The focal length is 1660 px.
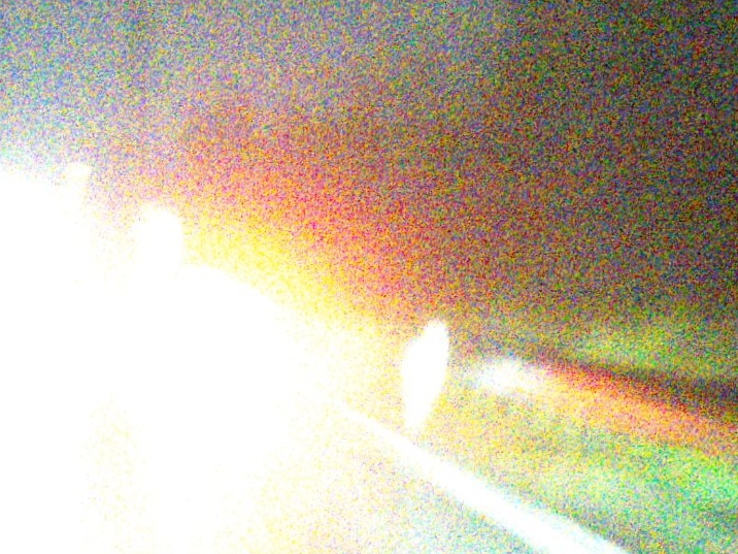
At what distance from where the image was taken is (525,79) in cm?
3285

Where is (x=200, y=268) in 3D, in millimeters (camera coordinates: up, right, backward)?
(383, -7938, -77948)

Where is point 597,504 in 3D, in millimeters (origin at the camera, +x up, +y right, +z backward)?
(-1832, 1927, -14142)

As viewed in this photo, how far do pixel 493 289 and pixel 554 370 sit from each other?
44.0 feet

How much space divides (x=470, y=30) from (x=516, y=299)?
29.0ft

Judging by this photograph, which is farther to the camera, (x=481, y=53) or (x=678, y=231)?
(x=481, y=53)

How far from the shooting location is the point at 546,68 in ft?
110

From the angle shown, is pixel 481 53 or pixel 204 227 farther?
pixel 204 227

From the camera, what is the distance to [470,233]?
147 feet

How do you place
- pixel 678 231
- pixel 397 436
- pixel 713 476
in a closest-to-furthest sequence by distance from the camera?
pixel 713 476 → pixel 397 436 → pixel 678 231

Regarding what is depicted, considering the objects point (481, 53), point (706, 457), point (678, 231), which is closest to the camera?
point (706, 457)

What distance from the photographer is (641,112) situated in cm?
3252

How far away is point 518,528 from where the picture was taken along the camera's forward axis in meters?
12.1

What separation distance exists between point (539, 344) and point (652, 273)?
618cm

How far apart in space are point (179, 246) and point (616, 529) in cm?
6681

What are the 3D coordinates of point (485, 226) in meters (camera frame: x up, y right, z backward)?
(1.20, 2.94, -42.07)

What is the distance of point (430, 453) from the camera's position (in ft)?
57.4

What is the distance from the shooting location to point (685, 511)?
13695 millimetres

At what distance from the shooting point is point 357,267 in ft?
182

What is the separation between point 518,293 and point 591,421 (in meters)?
19.6

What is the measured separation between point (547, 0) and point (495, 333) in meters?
9.57

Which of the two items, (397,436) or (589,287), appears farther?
(589,287)

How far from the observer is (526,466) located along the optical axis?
1600 centimetres
